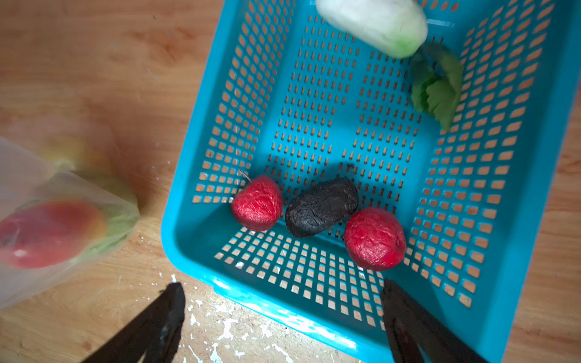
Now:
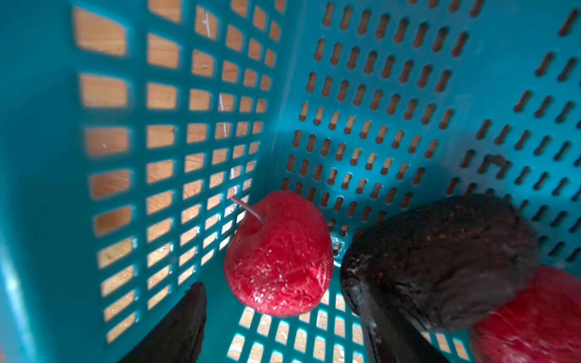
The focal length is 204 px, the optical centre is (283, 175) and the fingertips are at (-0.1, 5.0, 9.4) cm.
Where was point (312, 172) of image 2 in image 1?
[276, 173]
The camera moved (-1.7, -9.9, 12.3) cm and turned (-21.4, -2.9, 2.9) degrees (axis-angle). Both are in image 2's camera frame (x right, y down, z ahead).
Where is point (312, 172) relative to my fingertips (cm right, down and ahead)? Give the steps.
Match in image 1: (276, 173)
Lens distortion: small
With the camera's turn undone = (276, 173) rotated by (21.4, 2.9, -2.9) degrees = (284, 93)
Parallax in y = 93 - 172 = -79 px
Pixels from centre = 93 - 175 = -82 px
Depth = (focal length * move down - pixels from centre * move ahead) / parallax = (204 * (-9.9) - (-82) * 12.3) / (-79) = (-2019.6 - (-1008.6)) / (-79) = -1011 / (-79) = 12.8 cm
Right of the camera = (x - centre x) * depth / focal length = (312 - 283) * 12.8 / 204 = 1.8 cm
Down from the camera = (y - centre y) * depth / focal length = (172 - 175) * 12.8 / 204 = -0.2 cm
From the fingertips = (right, down, depth) - fingertips = (1.8, -0.2, 12.8) - (-0.1, 5.0, 9.4) = (1.9, -5.2, 3.4) cm
Would the fingertips close on that exact spot? no
